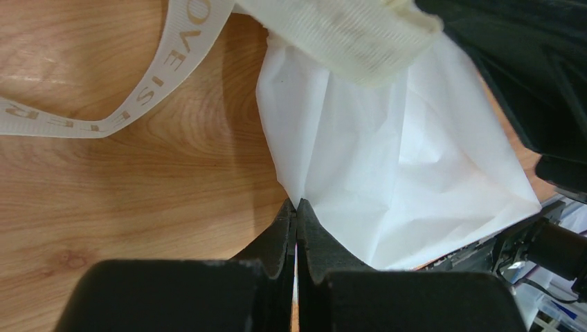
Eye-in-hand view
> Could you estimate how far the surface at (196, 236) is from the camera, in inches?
The camera sees the surface at (196, 236) at a depth of 5.7 in.
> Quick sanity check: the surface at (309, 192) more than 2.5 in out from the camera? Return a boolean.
True
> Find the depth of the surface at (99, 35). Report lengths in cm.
The estimated depth of the surface at (99, 35) from the camera is 9.7 cm.
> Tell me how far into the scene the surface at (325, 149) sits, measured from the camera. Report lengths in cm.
Relative to the camera, the surface at (325, 149) sits at a depth of 14.9 cm.
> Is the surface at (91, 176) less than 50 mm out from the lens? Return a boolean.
False
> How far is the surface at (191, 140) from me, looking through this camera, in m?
The surface at (191, 140) has a depth from the camera of 0.126 m.
